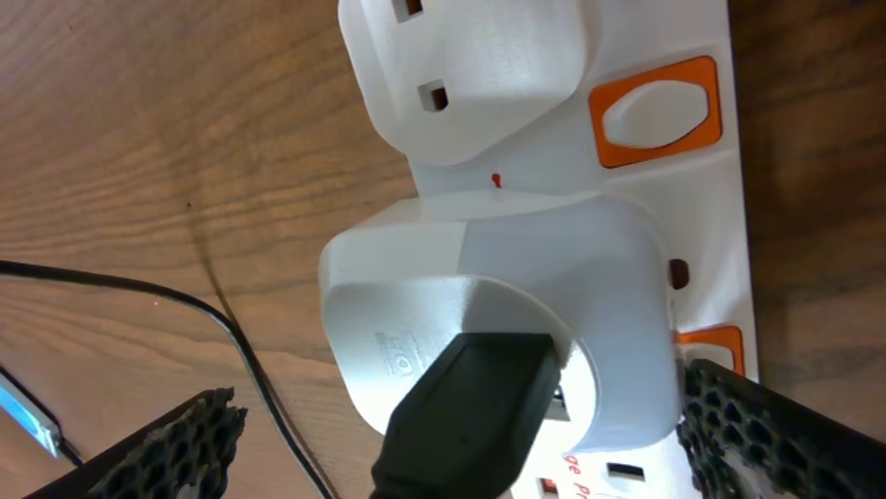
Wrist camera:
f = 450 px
Prompt: what correction lines the end effector up with the black plug at pixel 476,408? horizontal and vertical
Answer in a sentence.
Response: Go 0.5 cm to the right and 3.1 cm up.

Prompt: can u tell if the orange switch at pixel 658,114 is left or right of gripper
Tell me briefly.
Response: Right!

Prompt: Does the white adapter at pixel 500,319 lie closer than 7.4 cm to the tips of the claw?
Response: Yep

